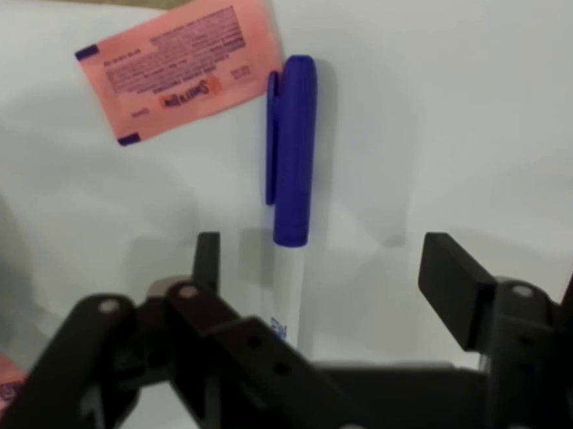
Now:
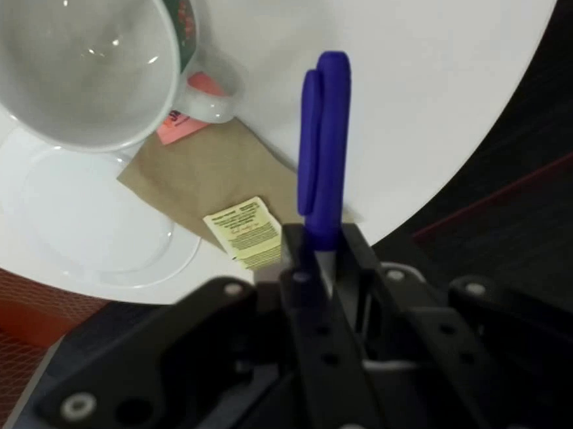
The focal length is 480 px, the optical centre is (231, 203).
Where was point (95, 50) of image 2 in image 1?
out of view
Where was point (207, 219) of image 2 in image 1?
out of view
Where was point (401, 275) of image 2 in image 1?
on the gripper
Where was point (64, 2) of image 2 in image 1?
out of view
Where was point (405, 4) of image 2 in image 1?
[353, 258]
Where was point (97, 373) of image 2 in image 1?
on the gripper
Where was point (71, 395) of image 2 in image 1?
on the gripper
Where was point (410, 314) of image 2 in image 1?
on the gripper
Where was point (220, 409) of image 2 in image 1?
on the gripper
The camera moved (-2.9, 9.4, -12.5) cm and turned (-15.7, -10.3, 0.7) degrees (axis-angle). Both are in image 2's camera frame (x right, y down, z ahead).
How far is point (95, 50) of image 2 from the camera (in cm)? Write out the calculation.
Same point in image 1: out of view, so can't triangulate
Depth by eye ≈ 32.7 cm
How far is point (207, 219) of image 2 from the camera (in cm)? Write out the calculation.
Same point in image 1: out of view, so can't triangulate
Depth by eye ≈ 40.5 cm
